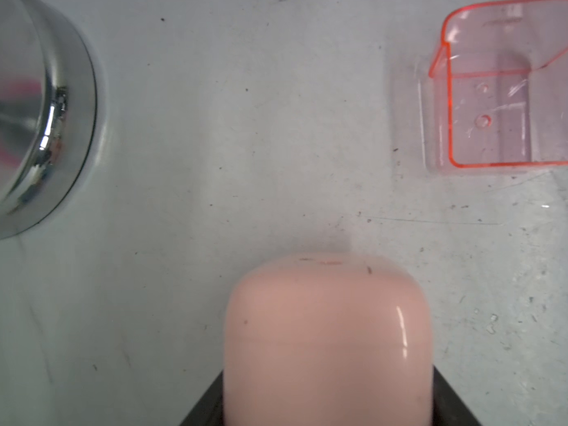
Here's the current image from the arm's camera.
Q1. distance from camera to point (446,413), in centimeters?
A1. 6.3 centimeters

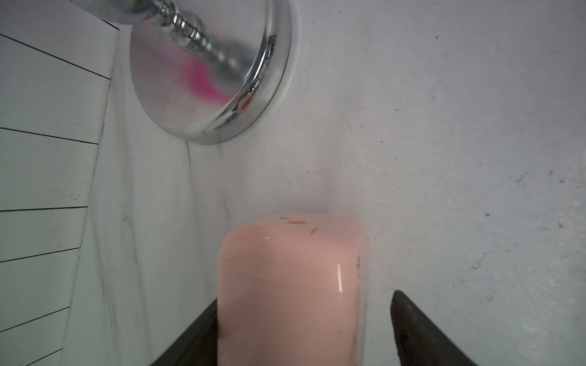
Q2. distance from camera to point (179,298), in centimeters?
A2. 18.1 centimeters

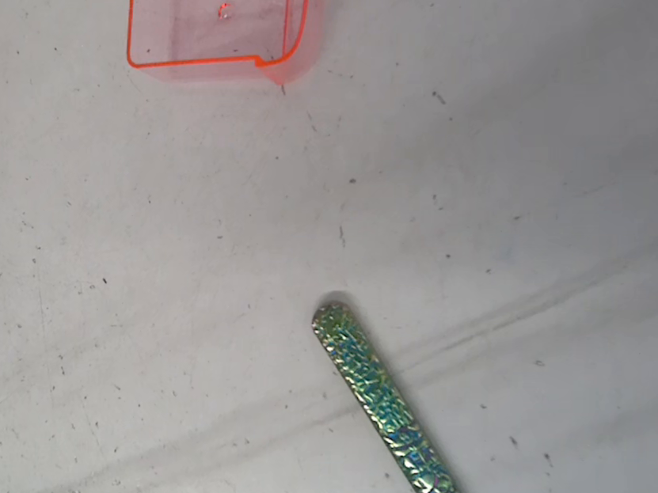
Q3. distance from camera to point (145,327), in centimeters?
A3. 20.6 centimeters

